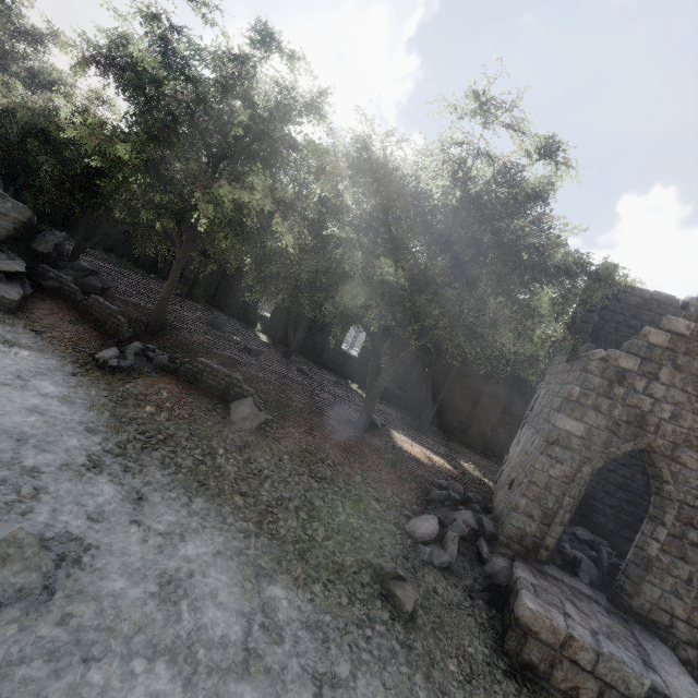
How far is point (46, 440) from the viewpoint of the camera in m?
7.83

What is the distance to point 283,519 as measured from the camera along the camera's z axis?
327 inches

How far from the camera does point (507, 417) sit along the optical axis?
73.6ft

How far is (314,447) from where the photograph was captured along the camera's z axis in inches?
446

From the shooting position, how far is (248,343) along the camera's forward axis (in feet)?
68.4

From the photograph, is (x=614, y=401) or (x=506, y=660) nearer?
(x=506, y=660)

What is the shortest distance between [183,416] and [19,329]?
6.39 m

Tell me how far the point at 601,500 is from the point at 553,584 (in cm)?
663

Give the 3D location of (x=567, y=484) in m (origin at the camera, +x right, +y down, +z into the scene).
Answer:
(5.76, 3.57, 9.19)

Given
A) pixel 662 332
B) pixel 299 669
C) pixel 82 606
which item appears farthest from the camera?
pixel 662 332

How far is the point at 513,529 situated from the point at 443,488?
275 cm

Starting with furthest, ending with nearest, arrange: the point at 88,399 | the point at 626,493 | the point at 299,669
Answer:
the point at 626,493 > the point at 88,399 > the point at 299,669

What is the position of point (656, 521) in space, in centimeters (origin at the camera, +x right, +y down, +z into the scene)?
(748, 421, 851)

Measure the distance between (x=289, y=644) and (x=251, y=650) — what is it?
68 cm

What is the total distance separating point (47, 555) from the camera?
539 centimetres

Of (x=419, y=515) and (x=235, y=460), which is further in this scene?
(x=419, y=515)

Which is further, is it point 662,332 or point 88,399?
point 88,399

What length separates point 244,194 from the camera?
35.0 feet

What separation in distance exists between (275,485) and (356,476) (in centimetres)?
278

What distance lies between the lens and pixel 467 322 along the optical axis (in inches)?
439

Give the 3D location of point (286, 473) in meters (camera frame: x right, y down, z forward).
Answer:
(-1.76, 3.50, 9.77)

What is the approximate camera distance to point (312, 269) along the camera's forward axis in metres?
15.4

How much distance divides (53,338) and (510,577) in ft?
50.5
